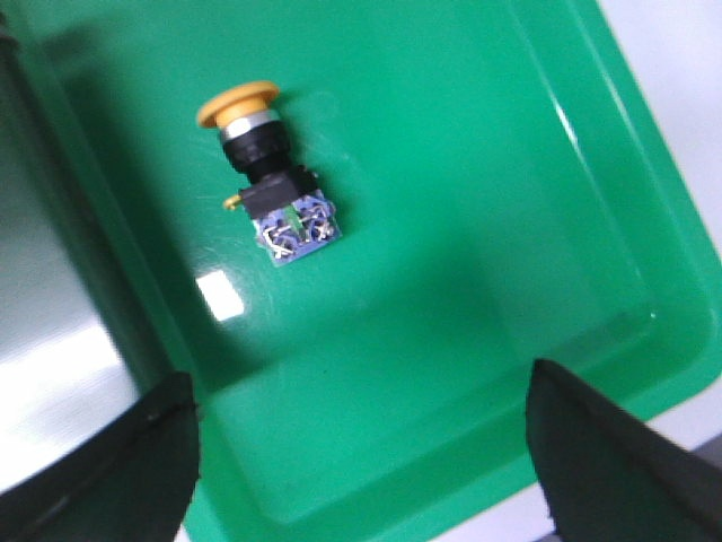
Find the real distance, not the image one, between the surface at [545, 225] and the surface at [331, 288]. The direct distance between the surface at [545, 225] and the surface at [331, 288] works out to 113 millimetres.
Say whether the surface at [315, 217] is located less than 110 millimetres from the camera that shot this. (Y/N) N.
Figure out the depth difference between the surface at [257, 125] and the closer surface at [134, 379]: The front-to-back separation from the surface at [134, 379] back to the surface at [257, 125] is 44 millimetres.
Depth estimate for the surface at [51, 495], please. In this image, the depth of the surface at [51, 495] is roughly 71 millimetres.
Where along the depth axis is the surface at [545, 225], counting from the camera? The distance between the lens and the surface at [545, 225] is 281 millimetres.
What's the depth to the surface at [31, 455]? From where the picture was taken, the surface at [31, 455] is about 189 millimetres away.
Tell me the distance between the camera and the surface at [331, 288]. The camera sees the surface at [331, 288] at a depth of 268 millimetres.
